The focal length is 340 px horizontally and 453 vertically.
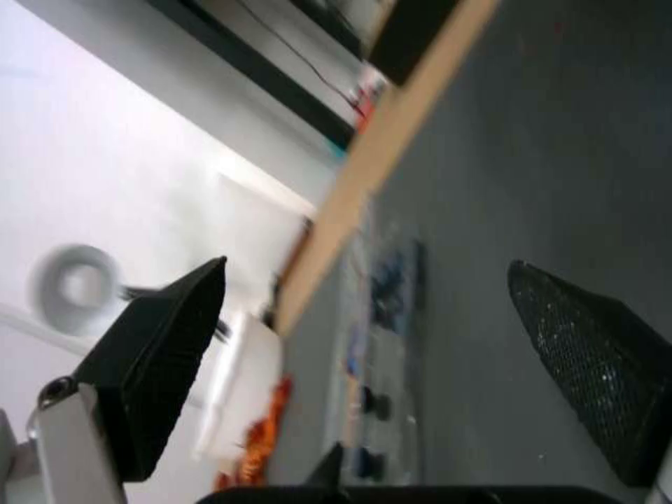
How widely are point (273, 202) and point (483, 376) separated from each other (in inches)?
27.36

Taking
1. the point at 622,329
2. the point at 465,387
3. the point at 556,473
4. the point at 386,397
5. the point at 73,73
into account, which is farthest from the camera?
the point at 73,73

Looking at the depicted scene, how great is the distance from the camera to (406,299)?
32.5 centimetres

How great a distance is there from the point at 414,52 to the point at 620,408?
52.0 cm

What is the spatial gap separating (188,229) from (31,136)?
1.161 ft

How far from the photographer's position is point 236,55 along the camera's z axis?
780mm

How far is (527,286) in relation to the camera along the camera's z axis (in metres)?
0.11

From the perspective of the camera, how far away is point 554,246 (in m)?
0.20

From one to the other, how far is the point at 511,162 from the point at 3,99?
952 millimetres

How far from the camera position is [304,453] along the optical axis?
42.0 cm

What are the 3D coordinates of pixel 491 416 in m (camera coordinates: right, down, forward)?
(0.092, 0.073, 0.203)

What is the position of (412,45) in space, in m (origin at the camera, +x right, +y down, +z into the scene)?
(0.114, -0.239, 0.518)

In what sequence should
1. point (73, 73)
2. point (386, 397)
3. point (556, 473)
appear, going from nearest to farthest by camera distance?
point (556, 473) < point (386, 397) < point (73, 73)

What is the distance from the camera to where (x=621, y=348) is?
0.07m

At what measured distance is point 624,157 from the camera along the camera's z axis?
0.18 meters

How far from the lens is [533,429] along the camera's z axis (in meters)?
0.18

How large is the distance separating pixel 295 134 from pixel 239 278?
1.130 feet

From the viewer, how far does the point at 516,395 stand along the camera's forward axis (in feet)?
0.63

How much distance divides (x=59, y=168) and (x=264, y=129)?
481 mm

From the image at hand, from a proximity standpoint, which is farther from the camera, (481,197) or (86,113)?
(86,113)

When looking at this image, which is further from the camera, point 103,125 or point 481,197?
point 103,125

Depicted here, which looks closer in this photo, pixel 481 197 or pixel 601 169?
pixel 601 169

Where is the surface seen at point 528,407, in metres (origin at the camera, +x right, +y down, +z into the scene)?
(0.104, 0.063, 0.184)
